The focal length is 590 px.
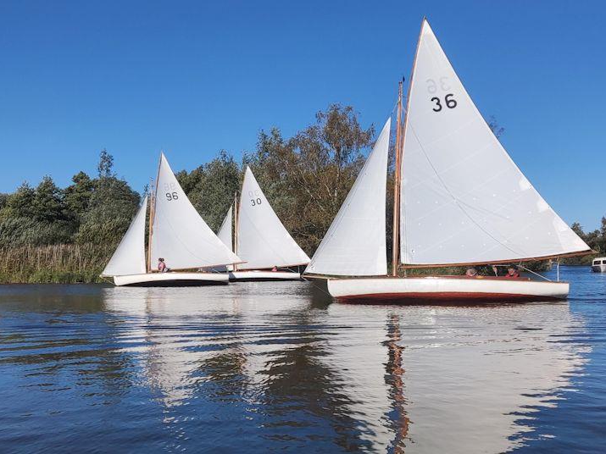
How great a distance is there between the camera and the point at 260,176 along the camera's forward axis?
65890 mm

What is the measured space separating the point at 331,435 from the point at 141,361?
5.30 metres

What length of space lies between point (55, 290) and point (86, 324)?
1820 cm

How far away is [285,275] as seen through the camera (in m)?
47.7

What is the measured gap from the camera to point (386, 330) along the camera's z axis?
1462cm

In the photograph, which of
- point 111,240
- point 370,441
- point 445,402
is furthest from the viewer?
point 111,240

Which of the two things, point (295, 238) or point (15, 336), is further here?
point (295, 238)

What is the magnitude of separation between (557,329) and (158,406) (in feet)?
37.4

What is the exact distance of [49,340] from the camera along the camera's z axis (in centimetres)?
1312

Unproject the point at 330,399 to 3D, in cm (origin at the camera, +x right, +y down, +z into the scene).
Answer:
(35, 221, 752)

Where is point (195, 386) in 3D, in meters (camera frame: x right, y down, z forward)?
(-1.52, 2.26, 8.29)

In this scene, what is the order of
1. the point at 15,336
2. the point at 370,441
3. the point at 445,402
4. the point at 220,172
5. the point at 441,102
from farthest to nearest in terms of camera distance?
the point at 220,172
the point at 441,102
the point at 15,336
the point at 445,402
the point at 370,441

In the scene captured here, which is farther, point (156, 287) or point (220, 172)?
point (220, 172)

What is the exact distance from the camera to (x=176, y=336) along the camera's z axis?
13.6m

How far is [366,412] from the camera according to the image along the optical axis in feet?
22.6

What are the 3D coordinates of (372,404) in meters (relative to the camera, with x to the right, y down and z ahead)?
(0.86, 2.19, 7.27)

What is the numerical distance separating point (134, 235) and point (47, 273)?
7442mm

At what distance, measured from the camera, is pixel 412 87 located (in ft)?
81.8

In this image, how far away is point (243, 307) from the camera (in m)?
22.2

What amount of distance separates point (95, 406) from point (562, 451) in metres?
5.27

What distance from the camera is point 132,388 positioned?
8.16m

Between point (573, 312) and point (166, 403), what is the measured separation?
1638cm

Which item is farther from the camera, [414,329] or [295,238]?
[295,238]
